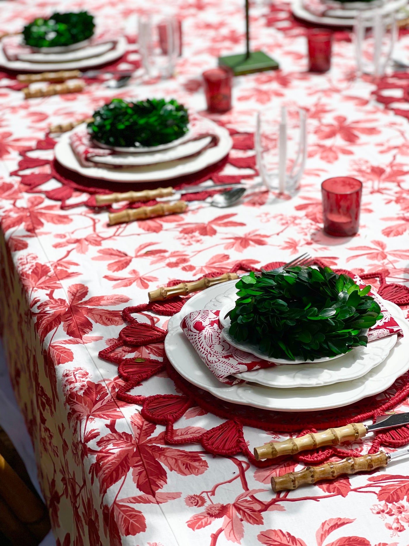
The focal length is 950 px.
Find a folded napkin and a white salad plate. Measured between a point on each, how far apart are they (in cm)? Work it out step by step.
Folded napkin: at (242, 360), depth ≈ 100.3 cm
White salad plate: at (306, 368), depth ≈ 100.2 cm
Offset in the image plane ≈ 6.8 cm
Depth offset = 100.3 - 100.2 = 0.1 cm
Total distance = √(offset in the image plane² + depth offset²) = √(6.8² + 0.1²) = 6.8 cm
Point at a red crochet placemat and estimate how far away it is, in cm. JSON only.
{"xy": [111, 187], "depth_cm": 143.6}
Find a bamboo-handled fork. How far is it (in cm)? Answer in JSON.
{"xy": [213, 282], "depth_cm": 117.1}
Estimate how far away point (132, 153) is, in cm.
144.4
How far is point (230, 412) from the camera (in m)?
1.007
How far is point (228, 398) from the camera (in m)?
0.990
